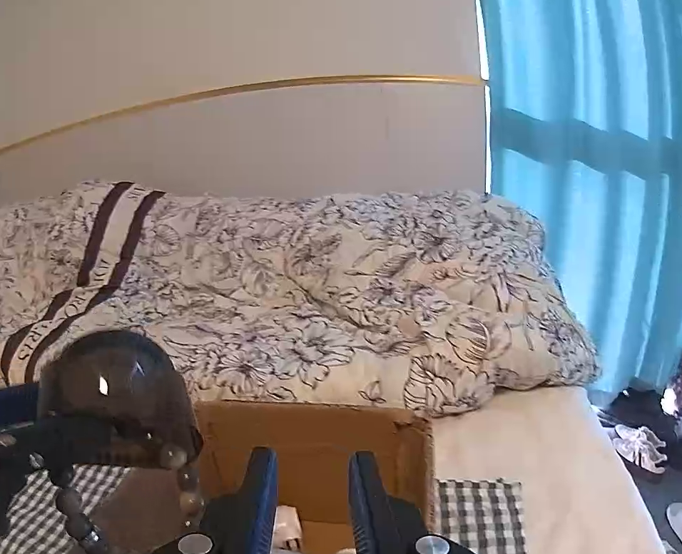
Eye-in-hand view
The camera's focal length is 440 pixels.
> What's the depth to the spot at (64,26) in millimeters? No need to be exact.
1273 millimetres.
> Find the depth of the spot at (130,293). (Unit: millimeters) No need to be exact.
934 millimetres.
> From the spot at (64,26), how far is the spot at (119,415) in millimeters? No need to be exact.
1831 millimetres.
